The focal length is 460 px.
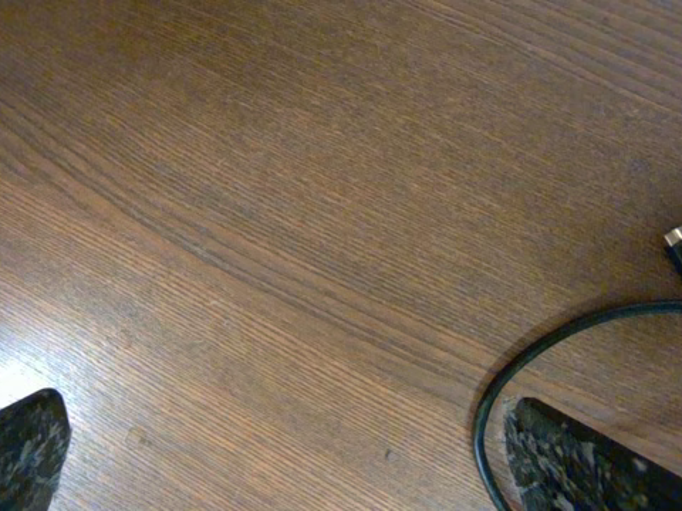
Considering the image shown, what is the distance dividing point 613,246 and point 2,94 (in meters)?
0.333

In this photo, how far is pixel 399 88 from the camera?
0.780ft

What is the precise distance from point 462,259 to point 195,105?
0.523 ft

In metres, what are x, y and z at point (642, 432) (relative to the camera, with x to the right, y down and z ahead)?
(0.136, 0.080, 0.220)

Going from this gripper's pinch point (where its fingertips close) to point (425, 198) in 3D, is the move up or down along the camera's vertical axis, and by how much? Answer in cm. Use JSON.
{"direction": "up", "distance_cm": 6.2}

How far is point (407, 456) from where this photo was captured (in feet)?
0.731

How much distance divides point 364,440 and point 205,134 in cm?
17.6

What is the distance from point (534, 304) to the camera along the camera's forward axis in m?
0.227

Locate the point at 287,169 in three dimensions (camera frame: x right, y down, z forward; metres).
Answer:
(-0.028, -0.044, 0.236)

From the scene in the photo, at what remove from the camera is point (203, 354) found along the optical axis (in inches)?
9.05

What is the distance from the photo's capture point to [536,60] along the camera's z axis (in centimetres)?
23.7

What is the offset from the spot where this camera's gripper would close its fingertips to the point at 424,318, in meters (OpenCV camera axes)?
(0.050, -0.003, 0.133)

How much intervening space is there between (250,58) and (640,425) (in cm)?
25.9

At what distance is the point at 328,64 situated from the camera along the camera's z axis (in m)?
0.240

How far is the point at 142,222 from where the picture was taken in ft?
0.775

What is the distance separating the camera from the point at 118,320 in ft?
0.763

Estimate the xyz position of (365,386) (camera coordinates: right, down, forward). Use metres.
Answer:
(0.012, 0.064, 0.226)

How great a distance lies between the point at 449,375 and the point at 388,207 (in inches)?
3.38

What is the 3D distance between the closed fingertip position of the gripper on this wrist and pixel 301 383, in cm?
13.6

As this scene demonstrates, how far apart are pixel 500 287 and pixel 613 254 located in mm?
54

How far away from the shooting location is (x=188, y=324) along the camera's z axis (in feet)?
0.759

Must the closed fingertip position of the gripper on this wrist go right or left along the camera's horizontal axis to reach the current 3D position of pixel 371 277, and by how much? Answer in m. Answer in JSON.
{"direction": "right", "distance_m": 0.024}
